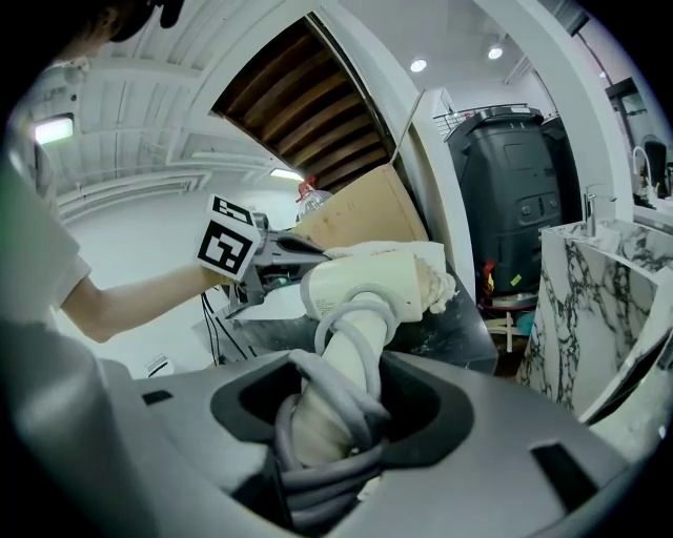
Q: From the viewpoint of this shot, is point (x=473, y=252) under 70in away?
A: Yep.
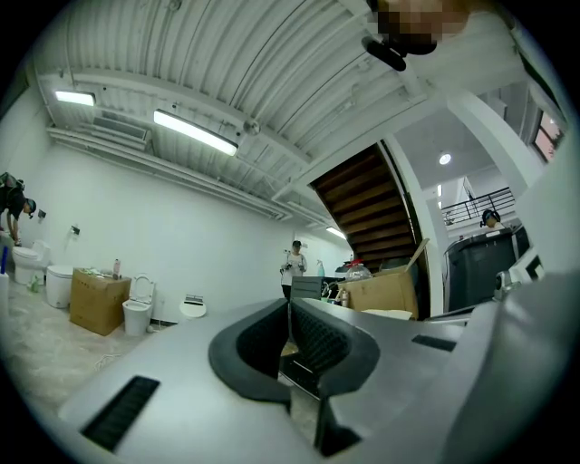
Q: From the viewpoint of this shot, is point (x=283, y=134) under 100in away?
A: Yep.
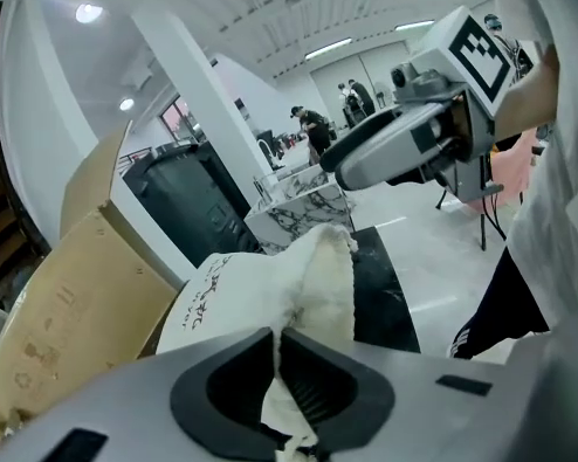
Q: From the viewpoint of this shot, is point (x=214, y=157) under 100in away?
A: Yep.
